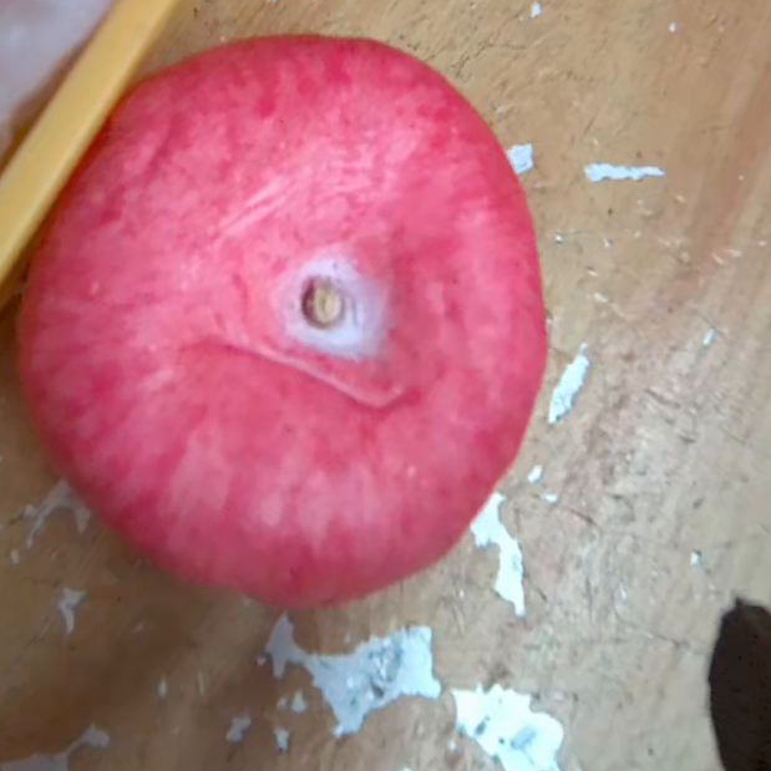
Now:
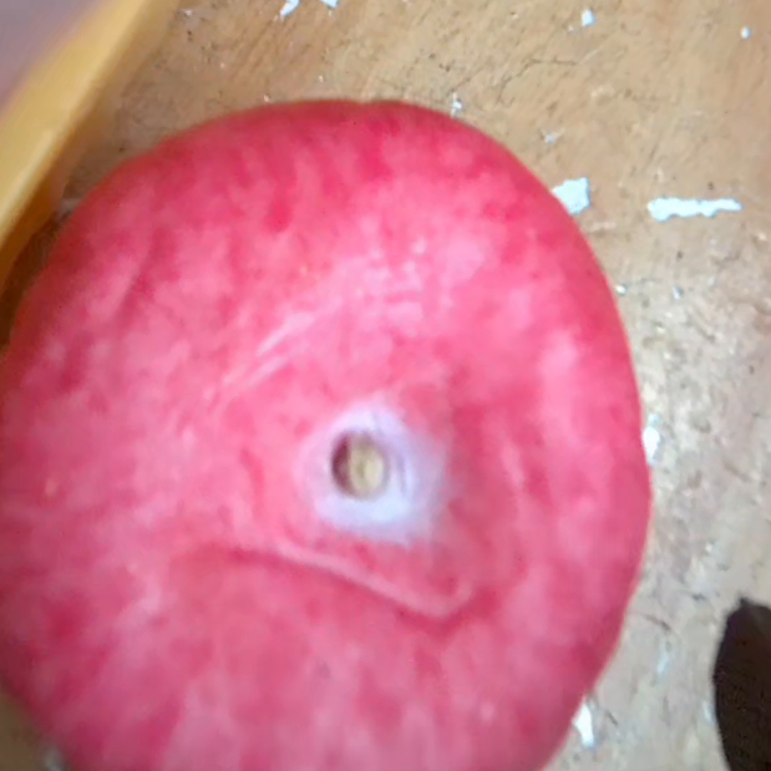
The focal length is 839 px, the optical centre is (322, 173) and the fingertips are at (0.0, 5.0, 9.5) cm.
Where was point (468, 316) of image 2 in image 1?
[406, 187]
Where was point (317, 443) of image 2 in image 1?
[290, 279]
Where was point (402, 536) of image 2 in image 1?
[354, 354]
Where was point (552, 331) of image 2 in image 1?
[468, 200]
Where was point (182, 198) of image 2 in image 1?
[193, 93]
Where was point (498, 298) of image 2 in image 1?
[428, 174]
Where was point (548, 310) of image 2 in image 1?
[465, 185]
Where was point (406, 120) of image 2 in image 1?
[364, 47]
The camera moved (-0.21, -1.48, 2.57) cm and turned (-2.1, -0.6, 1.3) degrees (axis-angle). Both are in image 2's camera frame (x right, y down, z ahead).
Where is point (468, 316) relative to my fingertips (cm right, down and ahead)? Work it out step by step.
Match in image 1: (406, 187)
Lens distortion: small
Corrected for the turn = (406, 187) rotated by (2.1, 0.6, -1.3) degrees = (415, 154)
Shift in y = 154 - 316 = -162 px
Pixels from centre = 154 - 173 = -19 px
Depth = (focal length × move down - pixels from centre × move ahead) / shift = (839 × (-1.48) - (-19) × 2.57) / (-162) = (-1241.72 - (-48.83)) / (-162) = -1192.89 / (-162) = 7.4 cm
Right of the camera = (x - centre x) × depth / focal length = (468 - 322) × 7.4 / 839 = 1.3 cm
Down from the camera = (y - centre y) × depth / focal length = (316 - 173) × 7.4 / 839 = 1.3 cm
From the fingertips = (right, down, depth) - fingertips = (1.3, 1.3, 7.4) - (0.0, 5.0, 9.5) = (1.3, -3.7, -2.1) cm
Would closing now pinch that exact spot? no
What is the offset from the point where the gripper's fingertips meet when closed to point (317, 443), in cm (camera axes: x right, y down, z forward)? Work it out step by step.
Match in image 1: (290, 279)
Lens distortion: small
Corrected for the turn = (290, 279) rotated by (2.1, 0.6, -1.3) degrees = (301, 248)
Shift in y = 248 - 443 = -195 px
Pixels from centre = 248 - 173 = 75 px
Depth = (focal length × move down - pixels from centre × move ahead) / shift = (839 × (-1.48) - 75 × 2.57) / (-195) = (-1241.72 - 192.75) / (-195) = -1434.47 / (-195) = 7.4 cm
Right of the camera ≈ 0.0 cm
Down from the camera ≈ 2.2 cm
From the fingertips = (right, down, depth) - fingertips = (0.0, 2.2, 7.4) - (0.0, 5.0, 9.5) = (0.0, -2.8, -2.1) cm
Would closing now pinch that exact spot? no
